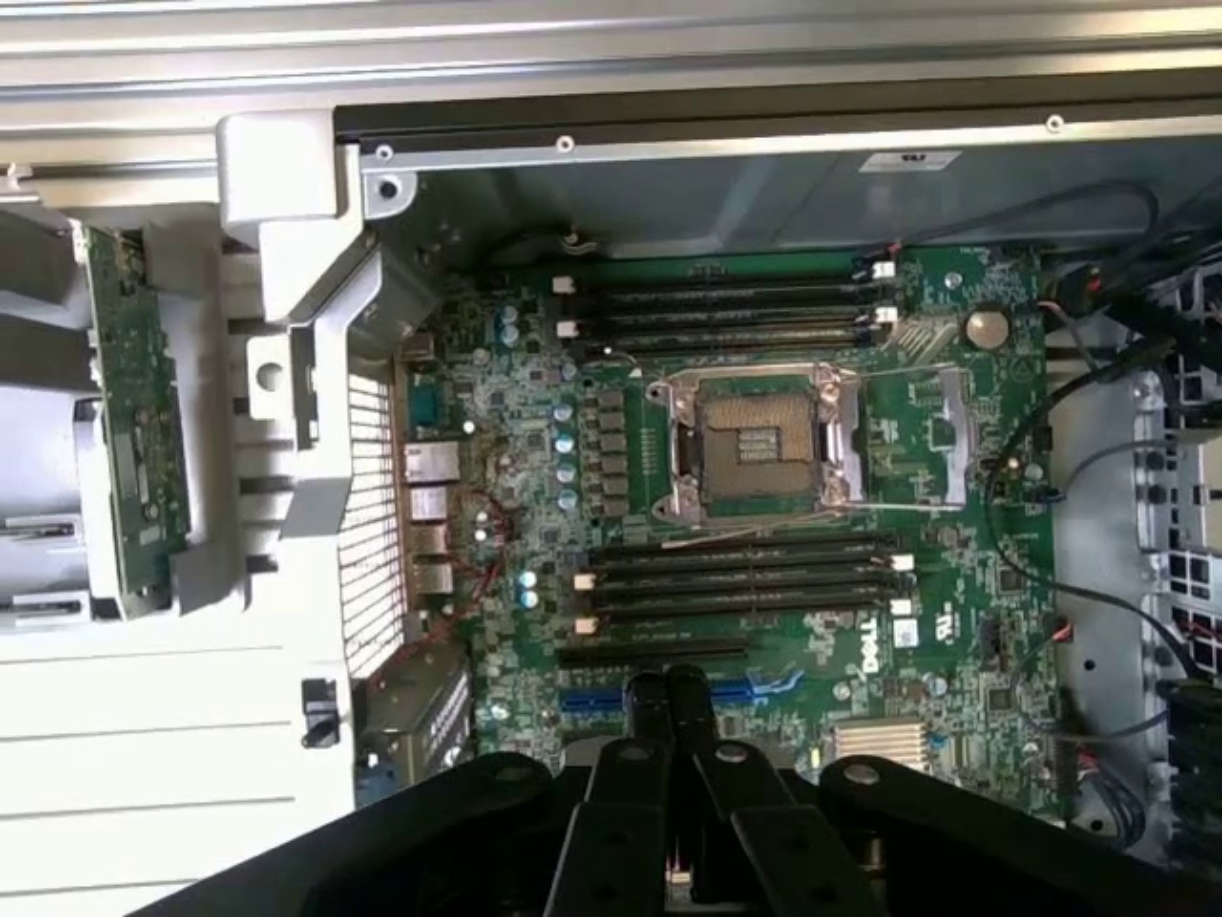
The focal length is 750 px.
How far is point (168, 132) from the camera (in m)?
0.38
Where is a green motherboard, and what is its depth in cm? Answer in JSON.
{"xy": [953, 572], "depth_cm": 36.1}
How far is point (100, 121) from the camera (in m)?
0.38
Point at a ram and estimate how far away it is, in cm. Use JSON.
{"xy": [736, 321], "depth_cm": 35.7}
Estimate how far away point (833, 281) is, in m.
0.35
